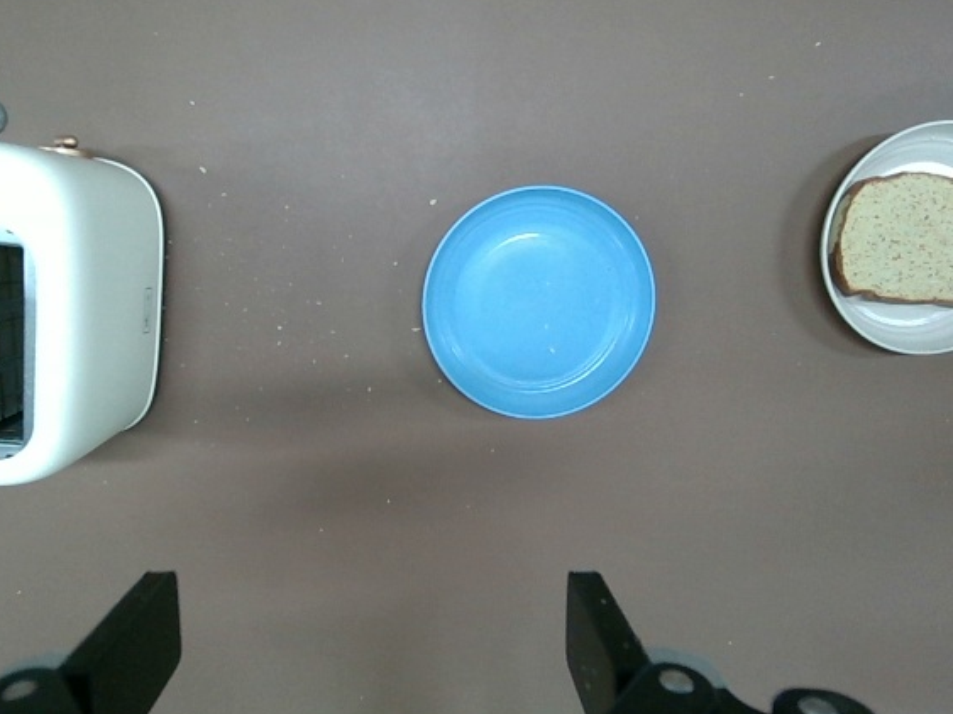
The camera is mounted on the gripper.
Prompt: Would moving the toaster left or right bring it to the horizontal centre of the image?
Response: Right.

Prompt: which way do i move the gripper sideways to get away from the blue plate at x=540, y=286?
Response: Left.

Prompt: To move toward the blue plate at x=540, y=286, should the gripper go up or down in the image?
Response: Up.

